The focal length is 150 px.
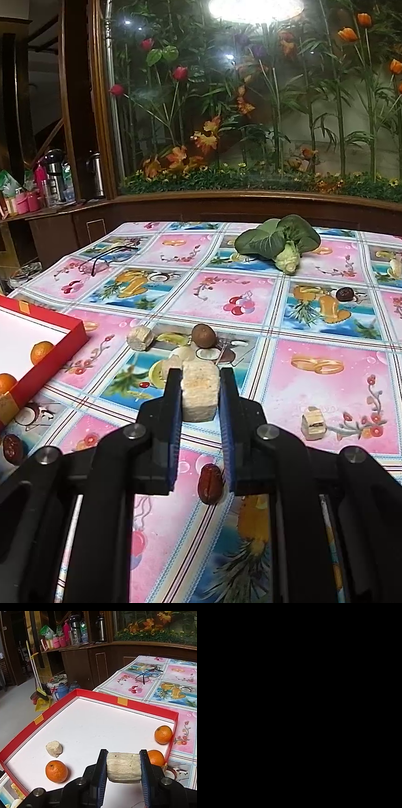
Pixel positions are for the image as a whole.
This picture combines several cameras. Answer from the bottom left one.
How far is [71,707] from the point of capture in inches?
14.02

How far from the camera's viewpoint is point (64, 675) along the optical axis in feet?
6.50

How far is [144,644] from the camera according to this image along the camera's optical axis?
46.87 inches

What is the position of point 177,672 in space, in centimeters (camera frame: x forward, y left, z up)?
(47.7, -29.0, 14.4)

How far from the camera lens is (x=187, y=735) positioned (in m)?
0.23

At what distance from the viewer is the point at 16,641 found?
3.04m

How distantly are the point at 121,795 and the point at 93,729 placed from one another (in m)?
0.14

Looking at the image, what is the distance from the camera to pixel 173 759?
0.20 metres

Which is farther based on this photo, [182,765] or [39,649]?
[39,649]

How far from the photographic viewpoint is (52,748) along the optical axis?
0.23 meters

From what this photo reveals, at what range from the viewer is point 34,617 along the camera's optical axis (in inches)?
64.41

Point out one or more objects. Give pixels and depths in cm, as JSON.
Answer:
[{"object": "pale cut chunk", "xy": [123, 768], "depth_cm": 9.8}, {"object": "red tray", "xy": [125, 703], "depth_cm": 31.3}]

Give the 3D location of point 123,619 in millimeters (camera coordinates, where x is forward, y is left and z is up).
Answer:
(1266, -217, 926)

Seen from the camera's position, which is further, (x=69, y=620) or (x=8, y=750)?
(x=69, y=620)

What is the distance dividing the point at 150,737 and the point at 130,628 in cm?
135.7

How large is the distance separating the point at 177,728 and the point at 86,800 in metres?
0.25

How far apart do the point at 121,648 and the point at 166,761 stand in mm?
1363
